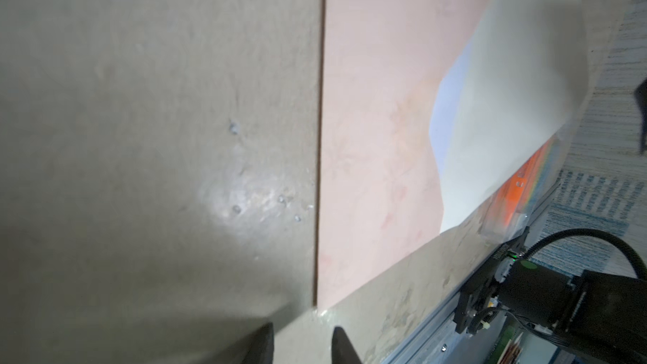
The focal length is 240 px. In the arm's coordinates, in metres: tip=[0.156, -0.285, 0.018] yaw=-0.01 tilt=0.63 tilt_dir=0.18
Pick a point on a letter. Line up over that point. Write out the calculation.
Letter: pixel (445, 120)
Going straight down, the gripper lands at: (286, 326)
Error right in the image ≈ 0.091 m
Error up in the image ≈ 0.076 m
Image right, in the arm's axes = (cos(yaw), sin(yaw)) = (cos(-0.01), sin(-0.01)) = (1.000, -0.010)
Image up, in the arm's axes = (-sin(yaw), cos(yaw)) = (0.010, 1.000)
Move = error right * image right + error up * image up = 0.091 * (1.000, -0.010) + 0.076 * (0.010, 1.000) = (0.092, 0.075) m
Goal = tip + move = (0.156, -0.285) + (0.092, 0.075) = (0.248, -0.210) m
Distance to move = sqrt(0.092^2 + 0.075^2) = 0.119 m
Lined up before moving (within 0.02 m)? 0.119 >= 0.02, so no
